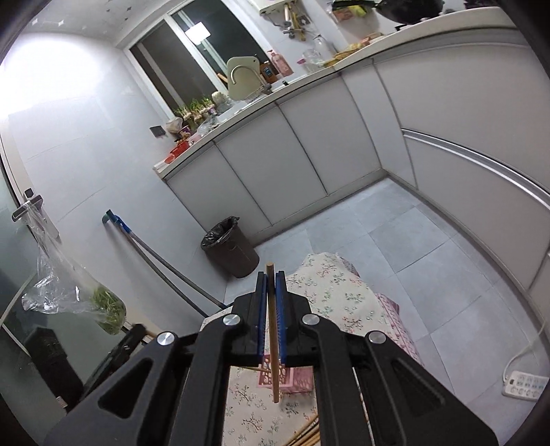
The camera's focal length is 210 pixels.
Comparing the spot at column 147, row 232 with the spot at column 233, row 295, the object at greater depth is the spot at column 233, row 295.
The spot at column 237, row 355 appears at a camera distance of 6.9 cm.
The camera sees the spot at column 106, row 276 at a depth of 57.0 cm.
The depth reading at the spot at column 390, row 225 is 91.9 cm.
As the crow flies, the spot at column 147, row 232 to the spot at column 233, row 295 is 59.6 cm.
